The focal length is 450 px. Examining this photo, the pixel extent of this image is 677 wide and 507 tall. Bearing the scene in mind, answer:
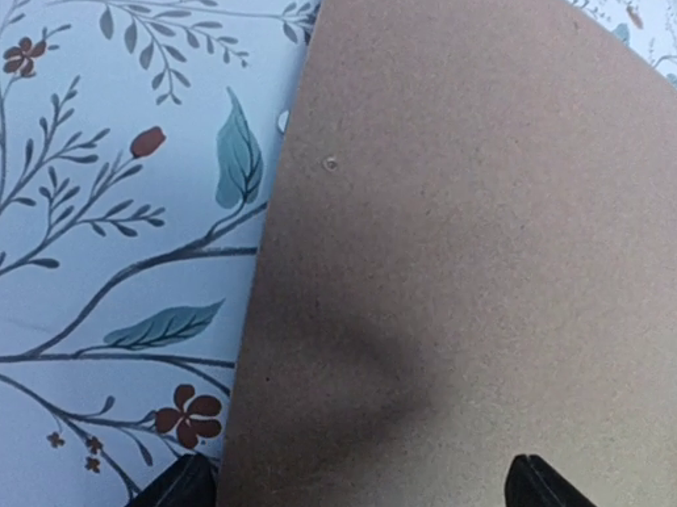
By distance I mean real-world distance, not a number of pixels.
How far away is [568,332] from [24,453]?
0.544ft

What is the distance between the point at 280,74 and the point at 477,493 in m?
0.136

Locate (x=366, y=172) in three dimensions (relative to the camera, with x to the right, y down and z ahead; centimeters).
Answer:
(0.7, -2.2, 12.0)

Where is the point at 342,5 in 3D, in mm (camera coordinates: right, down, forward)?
(1, -77, 126)

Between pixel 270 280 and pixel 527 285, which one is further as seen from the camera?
pixel 527 285

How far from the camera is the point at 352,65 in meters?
0.124

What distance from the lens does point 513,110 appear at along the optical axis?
14.4 centimetres

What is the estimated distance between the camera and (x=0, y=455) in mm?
81

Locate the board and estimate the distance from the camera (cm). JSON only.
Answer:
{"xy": [494, 248], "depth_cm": 13.1}

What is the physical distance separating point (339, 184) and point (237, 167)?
2.7 cm

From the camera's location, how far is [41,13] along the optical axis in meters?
0.098

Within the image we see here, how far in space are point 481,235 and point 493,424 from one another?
58 mm

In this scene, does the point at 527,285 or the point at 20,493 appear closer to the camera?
the point at 20,493

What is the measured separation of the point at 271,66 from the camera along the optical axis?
0.389 feet

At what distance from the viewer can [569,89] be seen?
0.157 meters

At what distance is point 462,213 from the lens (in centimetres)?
12.9

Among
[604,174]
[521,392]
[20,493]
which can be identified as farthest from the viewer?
[604,174]

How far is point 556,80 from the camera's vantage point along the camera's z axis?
155mm
